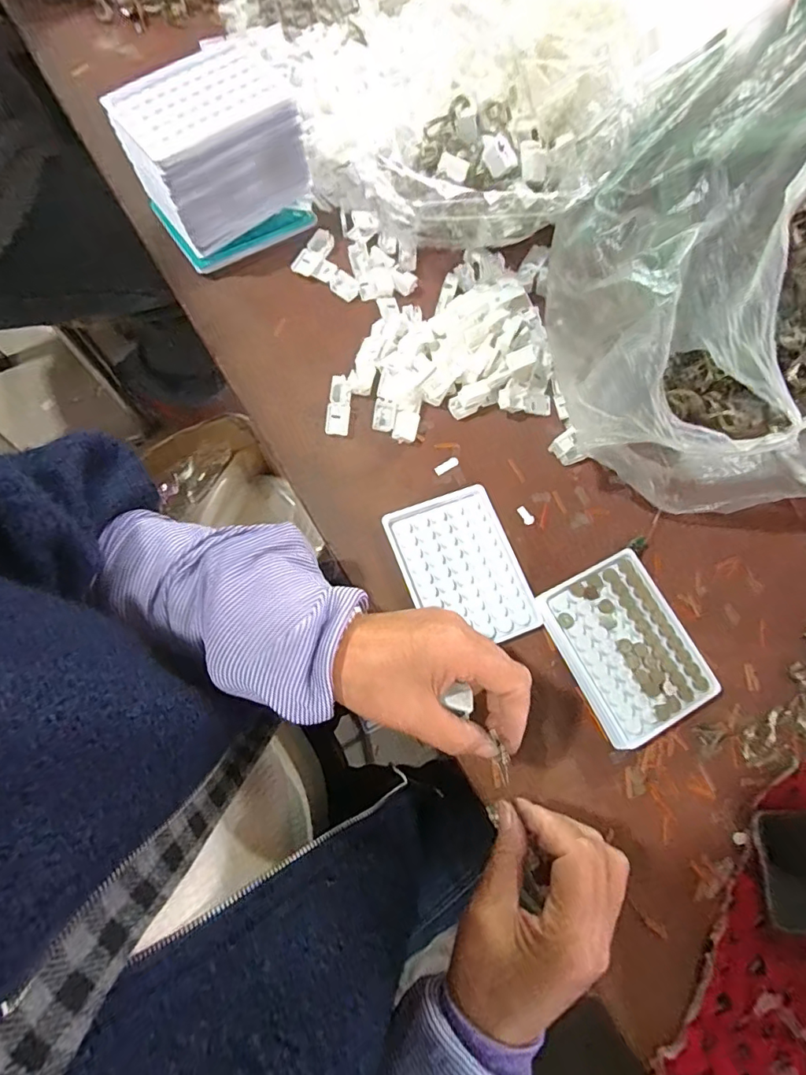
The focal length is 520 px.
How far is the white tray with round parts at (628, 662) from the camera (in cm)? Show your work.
Endpoints: (580, 573), (672, 725)
Real size ≈ 14.3 cm
Size in the image = √((672 − 580)² + (725 − 573)²) = 178 px
Distance = focal length × real size ÷ size in the image = 520 × 14.3 ÷ 178 = 41.8 cm
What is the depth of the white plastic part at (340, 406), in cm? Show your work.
Endpoints: (341, 374), (336, 436)
Real size ≈ 5.5 cm
Size in the image = √((341 − 336)² + (436 − 374)²) = 62 px
Distance = focal length × real size ÷ size in the image = 520 × 5.5 ÷ 62 = 46.1 cm
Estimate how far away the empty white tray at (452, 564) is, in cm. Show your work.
Endpoints: (438, 497), (498, 643)
Real size ≈ 13.2 cm
Size in the image = √((498 − 438)² + (643 − 497)²) = 158 px
Distance = focal length × real size ÷ size in the image = 520 × 13.2 ÷ 158 = 43.4 cm
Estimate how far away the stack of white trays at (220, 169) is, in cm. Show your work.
Endpoints: (176, 60), (272, 245)
Real size ≈ 18.5 cm
Size in the image = √((272 − 176)² + (245 − 60)²) = 208 px
Distance = focal length × real size ÷ size in the image = 520 × 18.5 ÷ 208 = 46.2 cm
